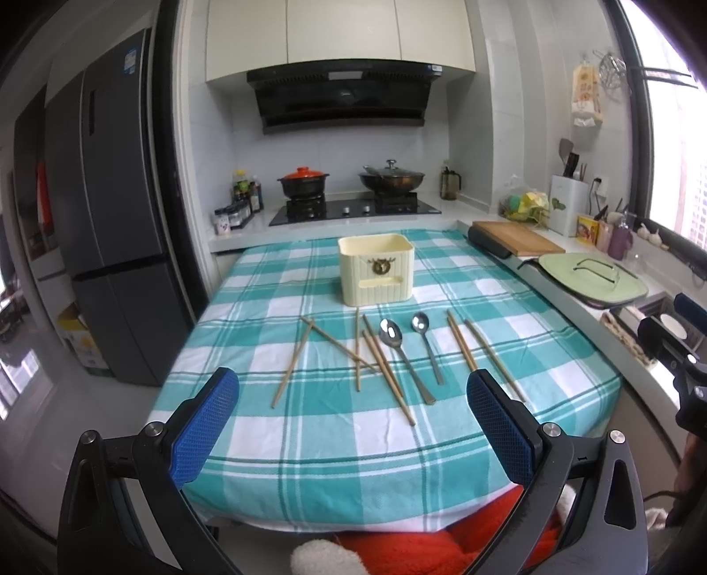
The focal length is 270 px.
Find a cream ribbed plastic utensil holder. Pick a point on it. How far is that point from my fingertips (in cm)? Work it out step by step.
Where the fingertips would meet: pixel (350, 364), depth ≈ 13.1 cm
Cream ribbed plastic utensil holder: pixel (377, 277), depth ≈ 58.2 cm
Ahead = object depth - fingertip depth = 58.2 - 13.1 = 45.1 cm
Right of the fingertips ≈ 5.5 cm
Down from the fingertips ≈ -6.8 cm
Total distance = sqrt(ahead^2 + right^2 + down^2) = sqrt(45.1^2 + 5.5^2 + (-6.8)^2) = 45.9 cm
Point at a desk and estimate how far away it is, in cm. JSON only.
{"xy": [354, 442], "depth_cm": 31.6}
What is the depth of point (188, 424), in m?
0.07
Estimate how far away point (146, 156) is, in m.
0.72
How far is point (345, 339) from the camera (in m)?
0.52
